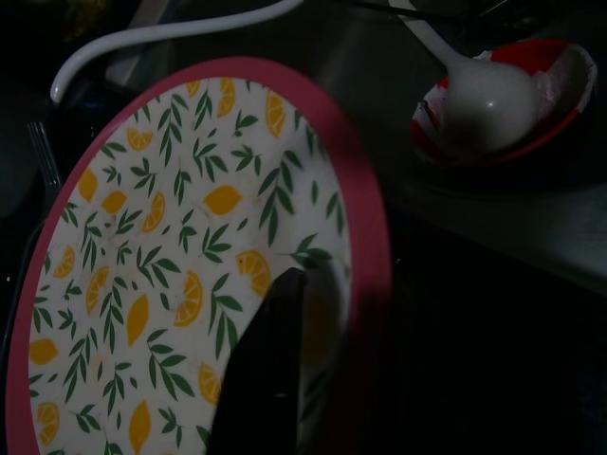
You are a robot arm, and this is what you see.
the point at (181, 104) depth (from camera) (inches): 7
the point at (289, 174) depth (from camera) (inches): 5
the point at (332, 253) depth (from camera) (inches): 4
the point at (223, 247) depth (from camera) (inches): 6
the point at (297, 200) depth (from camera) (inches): 5
